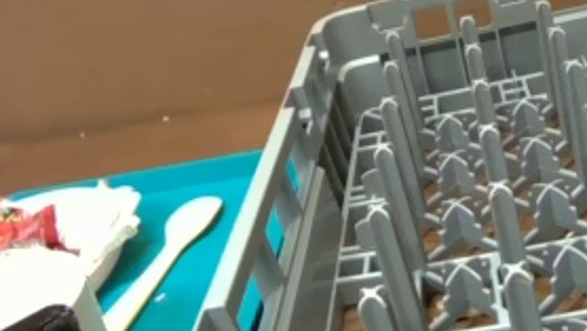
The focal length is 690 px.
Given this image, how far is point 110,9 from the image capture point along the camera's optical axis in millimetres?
678

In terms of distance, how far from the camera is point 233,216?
0.497 m

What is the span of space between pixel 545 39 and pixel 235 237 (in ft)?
1.000

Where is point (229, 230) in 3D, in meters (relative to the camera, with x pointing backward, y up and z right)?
(-0.484, -0.043, -0.041)

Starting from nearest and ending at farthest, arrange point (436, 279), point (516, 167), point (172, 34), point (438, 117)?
1. point (436, 279)
2. point (516, 167)
3. point (438, 117)
4. point (172, 34)

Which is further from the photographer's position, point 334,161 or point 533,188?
point 334,161

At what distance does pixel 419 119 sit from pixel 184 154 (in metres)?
0.231

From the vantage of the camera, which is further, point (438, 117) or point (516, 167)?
point (438, 117)

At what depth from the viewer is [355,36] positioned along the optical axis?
0.519 metres

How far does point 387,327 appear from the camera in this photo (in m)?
0.258

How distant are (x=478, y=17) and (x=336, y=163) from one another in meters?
0.167

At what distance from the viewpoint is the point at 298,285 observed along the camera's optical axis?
32.4 centimetres

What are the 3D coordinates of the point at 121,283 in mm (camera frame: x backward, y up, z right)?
(-471, -74, -106)

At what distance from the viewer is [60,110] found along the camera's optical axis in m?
0.759

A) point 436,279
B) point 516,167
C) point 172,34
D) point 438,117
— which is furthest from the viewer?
point 172,34

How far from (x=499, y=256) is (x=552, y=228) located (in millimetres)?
44

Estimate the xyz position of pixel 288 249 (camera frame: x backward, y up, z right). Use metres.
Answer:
(-0.336, -0.039, -0.001)

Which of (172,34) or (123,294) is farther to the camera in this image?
(172,34)

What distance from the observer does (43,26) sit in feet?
2.326

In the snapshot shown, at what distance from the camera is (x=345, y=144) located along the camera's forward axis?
1.629 ft

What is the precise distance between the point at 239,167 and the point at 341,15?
0.460 ft

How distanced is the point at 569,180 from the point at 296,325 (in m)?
0.201

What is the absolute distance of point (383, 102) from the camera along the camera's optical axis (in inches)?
18.32
